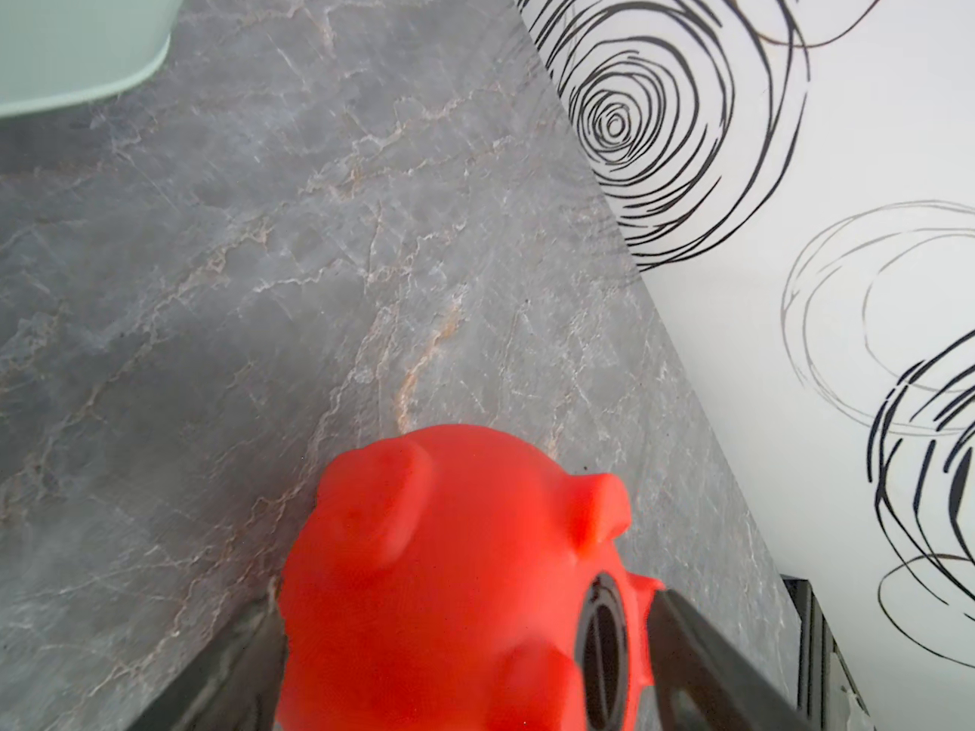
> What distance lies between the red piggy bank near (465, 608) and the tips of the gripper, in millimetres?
11 mm
